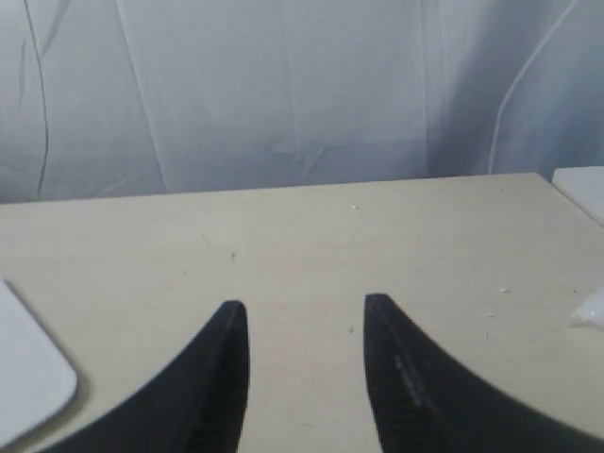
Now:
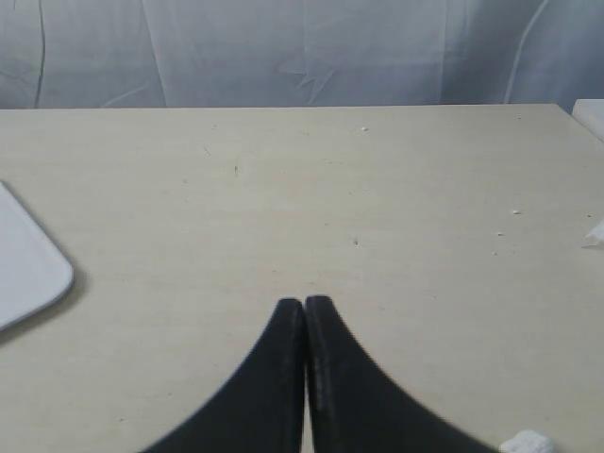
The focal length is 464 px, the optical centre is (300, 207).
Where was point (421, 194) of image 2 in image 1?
[412, 276]
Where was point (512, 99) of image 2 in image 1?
[495, 169]
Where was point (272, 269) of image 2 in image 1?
[270, 365]
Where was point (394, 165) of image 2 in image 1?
[385, 245]
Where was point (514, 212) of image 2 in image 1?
[503, 292]
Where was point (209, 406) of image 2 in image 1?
on the gripper
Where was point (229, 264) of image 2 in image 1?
hidden
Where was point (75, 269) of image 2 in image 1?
[79, 374]
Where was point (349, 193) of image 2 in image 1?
[343, 278]
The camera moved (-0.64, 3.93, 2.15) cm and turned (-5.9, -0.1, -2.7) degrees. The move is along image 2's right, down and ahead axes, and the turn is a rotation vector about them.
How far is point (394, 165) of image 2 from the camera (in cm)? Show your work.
Match in image 1: (385, 245)
Lens distortion: small
Without the rotation = (385, 245) rotated by (5.9, 0.1, 2.7) degrees = (385, 201)
Disparity in y = 201 - 165 = 36 px
Pixels from centre = 201 - 207 = -6 px
Depth = (focal length * move down - pixels from centre * move ahead) / disparity = (464 * 3.93 - (-6) * 2.15) / 36 = (1823.52 - (-12.9)) / 36 = 1836.42 / 36 = 51.0 cm
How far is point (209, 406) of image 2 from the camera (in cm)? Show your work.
Match in image 1: it moves with the camera, so can't triangulate
Estimated depth ≈ 7.2 cm
